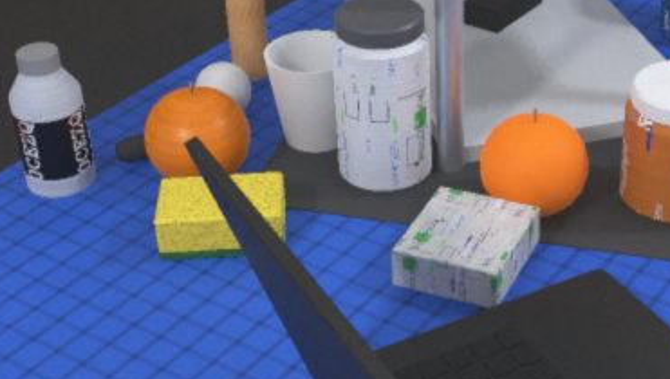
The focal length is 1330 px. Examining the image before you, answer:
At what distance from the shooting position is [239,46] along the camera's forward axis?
1140mm

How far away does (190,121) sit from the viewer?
0.972m

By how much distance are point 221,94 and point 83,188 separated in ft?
0.425

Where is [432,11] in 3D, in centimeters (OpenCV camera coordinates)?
(9.0, -16.4, 121.9)

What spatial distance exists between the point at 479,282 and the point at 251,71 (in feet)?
1.222

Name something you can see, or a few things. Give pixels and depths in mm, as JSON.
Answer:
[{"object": "cup", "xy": [304, 91], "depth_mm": 1009}, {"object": "sponge", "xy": [201, 221], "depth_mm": 919}, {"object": "box", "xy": [466, 248], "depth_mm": 876}]

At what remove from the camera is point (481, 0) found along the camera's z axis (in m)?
1.180

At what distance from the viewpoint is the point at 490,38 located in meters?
1.167

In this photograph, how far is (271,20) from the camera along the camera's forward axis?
125.6 centimetres

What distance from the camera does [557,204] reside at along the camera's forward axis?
924 millimetres

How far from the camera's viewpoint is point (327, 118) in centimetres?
102.7

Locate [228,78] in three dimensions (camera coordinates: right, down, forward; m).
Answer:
(-0.086, -0.090, 1.076)

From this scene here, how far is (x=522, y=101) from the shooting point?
1069 millimetres
